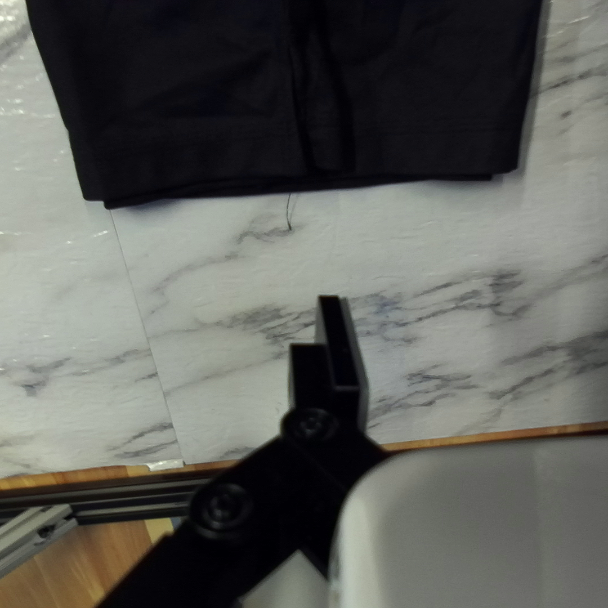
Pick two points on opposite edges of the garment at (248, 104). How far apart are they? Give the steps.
Physical size ≈ 20.5 cm
Endpoints: (58, 104), (526, 104)
Apparent size = 526 - 58 = 468 px
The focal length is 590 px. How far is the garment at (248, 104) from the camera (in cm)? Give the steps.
Depth = focal length × physical size / apparent size = 590 × 20.5 / 468 = 25.8 cm
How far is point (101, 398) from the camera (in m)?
0.358
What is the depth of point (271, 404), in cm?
35.5
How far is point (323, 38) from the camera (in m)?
0.258
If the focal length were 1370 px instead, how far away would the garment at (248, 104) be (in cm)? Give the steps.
Depth = focal length × physical size / apparent size = 1370 × 20.5 / 468 = 60.0 cm
